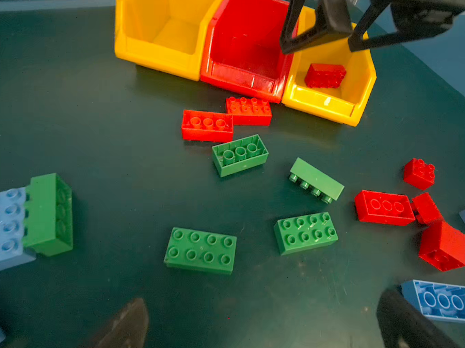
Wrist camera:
If arms enter from the left and right edges of the photo and the nearer arm always does the grasp, should the right arm take the blue brick seen at (x=0, y=253)?
Options: yes | no
no
With x increasing rightward in the image, would sorting the list [the blue brick seen at (x=0, y=253), the green lego seen at (x=306, y=232)] by ascending x leave it unchanged?
Options: no | yes
yes
Say the green lego seen at (x=306, y=232) is blown leftward. Does it drift toward the edge or the middle of the image?
Options: the edge | the middle
the middle
